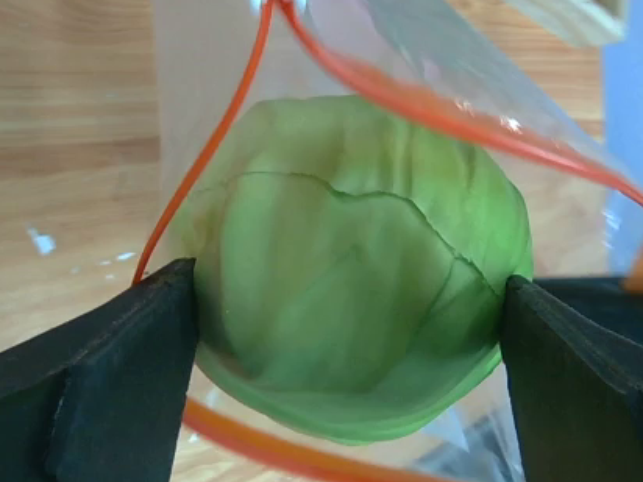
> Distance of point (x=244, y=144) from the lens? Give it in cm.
13.2 cm
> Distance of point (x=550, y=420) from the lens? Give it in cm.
11.0 cm
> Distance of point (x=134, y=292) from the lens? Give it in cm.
12.5 cm
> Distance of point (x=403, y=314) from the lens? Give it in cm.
12.7 cm
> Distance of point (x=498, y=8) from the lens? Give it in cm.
53.3 cm
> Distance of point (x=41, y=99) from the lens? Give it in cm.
29.2 cm
